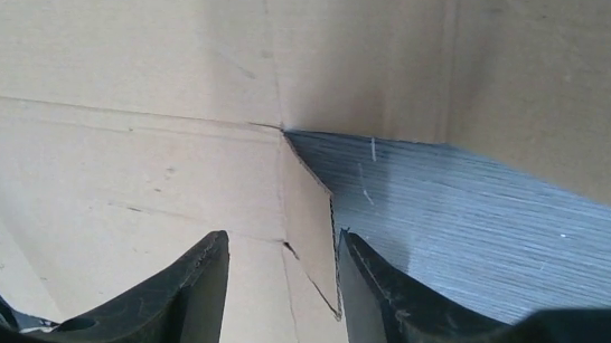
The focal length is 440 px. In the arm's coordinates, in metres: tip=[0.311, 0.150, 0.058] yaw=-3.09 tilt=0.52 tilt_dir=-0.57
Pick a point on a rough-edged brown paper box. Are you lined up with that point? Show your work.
Rough-edged brown paper box: pixel (124, 73)
Where the gripper would land: (328, 172)
Gap right in the image ~ -0.101 m
Gap up in the image ~ 0.029 m
Image right, in the arm's axes = (cos(yaw), sin(yaw)) = (cos(-3.09), sin(-3.09)) = (-0.999, -0.052)
Image up, in the arm's axes = (-sin(yaw), cos(yaw)) = (0.052, -0.999)
Move = gap right * image right + gap up * image up = -0.101 * (-0.999, -0.052) + 0.029 * (0.052, -0.999) = (0.102, -0.024) m
Target = tip + move = (0.311, 0.150) + (0.102, -0.024) = (0.413, 0.126) m
Distance to move = sqrt(0.102**2 + (-0.024)**2) = 0.105 m
Lined up (within 0.02 m)? 0.105 >= 0.02, so no
